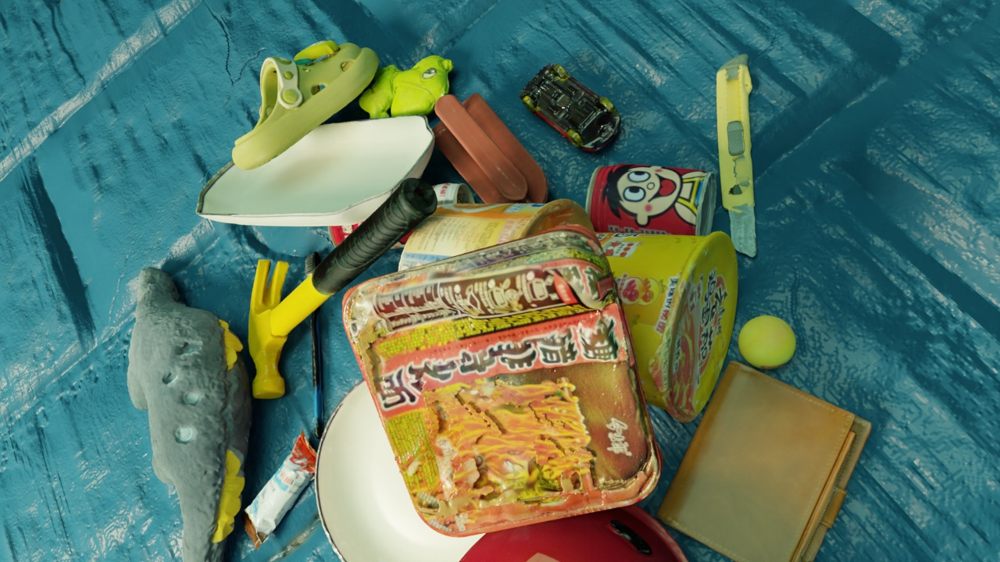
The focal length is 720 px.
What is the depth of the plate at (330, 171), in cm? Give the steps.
Edge pixels: (201, 190), (426, 166)
True size ≈ 22.1 cm
Size in pixels = sqrt((426 - 201)^2 + (190 - 166)^2) = 226 px
Depth = focal length * true size / size in pixels = 720 * 22.1 / 226 = 70.4 cm
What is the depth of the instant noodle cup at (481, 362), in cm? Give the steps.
Edge pixels: (472, 250), (547, 521)
True size ≈ 17.8 cm
Size in pixels = sqrt((547 - 472)^2 + (521 - 250)^2) = 281 px
Depth = focal length * true size / size in pixels = 720 * 17.8 / 281 = 45.6 cm
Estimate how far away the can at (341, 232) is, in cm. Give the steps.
Edge pixels: (333, 245), (471, 192)
True size ≈ 13.9 cm
Size in pixels = sqrt((471 - 333)^2 + (245 - 192)^2) = 148 px
Depth = focal length * true size / size in pixels = 720 * 13.9 / 148 = 67.6 cm
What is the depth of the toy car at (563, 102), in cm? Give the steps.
Edge pixels: (534, 76), (613, 139)
True size ≈ 9.3 cm
Size in pixels = sqrt((613 - 534)^2 + (139 - 76)^2) = 101 px
Depth = focal length * true size / size in pixels = 720 * 9.3 / 101 = 66.3 cm
